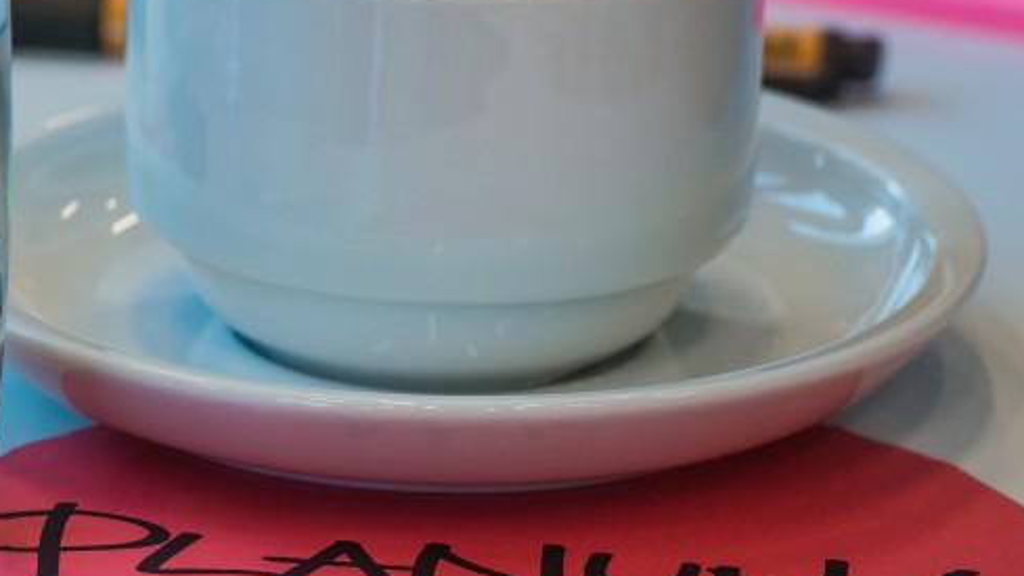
In this picture, how far from the camera is the white ceramic cup at (442, 89) in cm? Format: JSON
=> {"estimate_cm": 53.1}
